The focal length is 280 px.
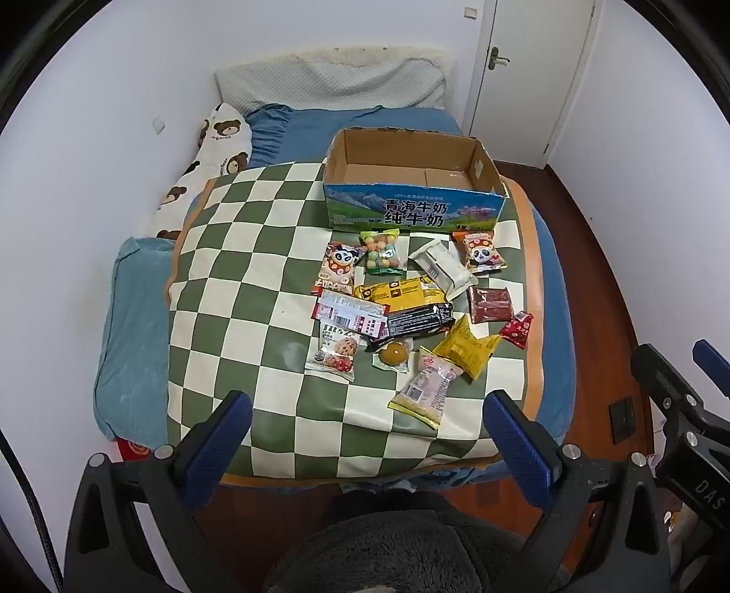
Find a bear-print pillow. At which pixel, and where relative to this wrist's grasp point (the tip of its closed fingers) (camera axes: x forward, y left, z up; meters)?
(214, 154), offset (1.043, 0.814, 0.857)

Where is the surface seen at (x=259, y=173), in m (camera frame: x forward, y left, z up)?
(0.680, 0.300, 0.378)

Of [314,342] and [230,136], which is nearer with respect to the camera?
[314,342]

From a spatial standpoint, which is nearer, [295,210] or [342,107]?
[295,210]

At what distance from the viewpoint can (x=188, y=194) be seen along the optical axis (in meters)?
1.060

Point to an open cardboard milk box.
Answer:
(410,182)

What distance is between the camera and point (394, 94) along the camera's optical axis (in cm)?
143.8

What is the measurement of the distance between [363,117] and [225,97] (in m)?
0.994

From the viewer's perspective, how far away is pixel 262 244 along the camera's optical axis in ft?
1.863

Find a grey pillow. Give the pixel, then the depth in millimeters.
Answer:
[328, 85], 1366 millimeters

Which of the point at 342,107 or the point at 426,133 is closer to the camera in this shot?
the point at 426,133

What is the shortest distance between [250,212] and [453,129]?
1.404m

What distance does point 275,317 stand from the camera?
50.7cm

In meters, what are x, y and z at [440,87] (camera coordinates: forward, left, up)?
(1.373, -0.485, 1.455)

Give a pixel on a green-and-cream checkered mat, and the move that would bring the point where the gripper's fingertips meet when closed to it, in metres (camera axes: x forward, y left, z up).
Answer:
(237, 283), offset (0.401, 0.266, 0.087)

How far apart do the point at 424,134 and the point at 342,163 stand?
21.3 cm

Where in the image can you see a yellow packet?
(466, 346)

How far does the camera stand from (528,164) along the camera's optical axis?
1.986 meters

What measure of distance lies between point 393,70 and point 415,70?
0.139 m

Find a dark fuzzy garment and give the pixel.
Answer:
(388, 543)

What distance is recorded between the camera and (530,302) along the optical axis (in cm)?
47.3

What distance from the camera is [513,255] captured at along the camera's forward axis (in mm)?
510

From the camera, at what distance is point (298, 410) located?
0.433 meters
